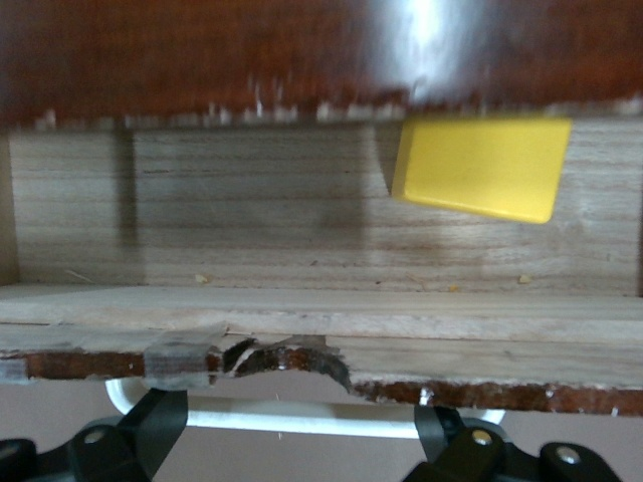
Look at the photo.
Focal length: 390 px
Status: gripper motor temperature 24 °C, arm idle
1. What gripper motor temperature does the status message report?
The gripper motor temperature is reported as 24 °C.
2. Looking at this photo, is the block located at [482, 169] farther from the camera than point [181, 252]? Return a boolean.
false
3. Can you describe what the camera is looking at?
The camera looks down into an open wooden drawer with a yellow block lying inside it. The drawer front has a worn, chipped edge with a pale handle on its outer side, and a glossy reddish-brown wooden surface crosses the top of the view. Two black gripper fingers show at the bottom.
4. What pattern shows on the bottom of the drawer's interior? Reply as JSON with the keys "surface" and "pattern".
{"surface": "drawer bottom", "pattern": "wood grain"}
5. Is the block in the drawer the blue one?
No, the block is yellow.
